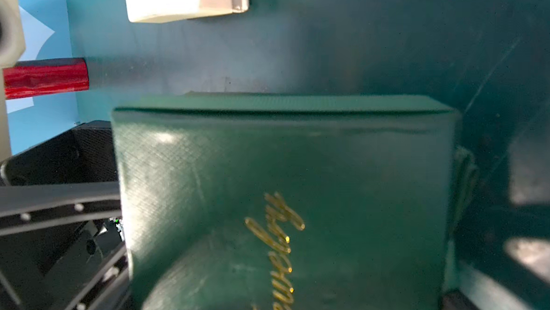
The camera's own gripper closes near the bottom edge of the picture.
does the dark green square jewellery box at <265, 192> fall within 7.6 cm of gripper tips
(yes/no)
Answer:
yes
